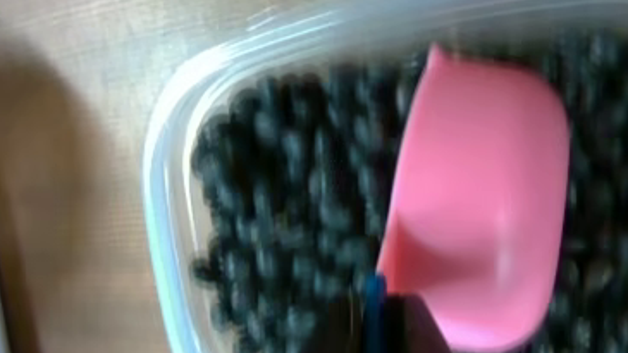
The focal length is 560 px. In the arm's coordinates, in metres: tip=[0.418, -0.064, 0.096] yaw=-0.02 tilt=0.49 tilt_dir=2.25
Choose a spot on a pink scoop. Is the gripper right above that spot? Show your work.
Pink scoop: at (470, 248)
Spot straight below the gripper: (377, 320)
Offset right in the image ~ 0.011 m
Offset up in the image ~ 0.005 m
Image right, in the arm's axes = (cos(yaw), sin(yaw)) = (cos(-0.02), sin(-0.02)) = (1.000, -0.020)
Image up, in the arm's axes = (-sin(yaw), cos(yaw)) = (0.020, 1.000)
Move = offset right * image right + offset up * image up = 0.011 * (1.000, -0.020) + 0.005 * (0.020, 1.000) = (0.011, 0.005) m
New position = tip + move = (0.418, -0.064) + (0.011, 0.005) = (0.429, -0.059) m
Length of the move = sqrt(0.011**2 + 0.005**2) = 0.012 m
Lined up (within 0.02 m)? 0.012 < 0.02, so yes
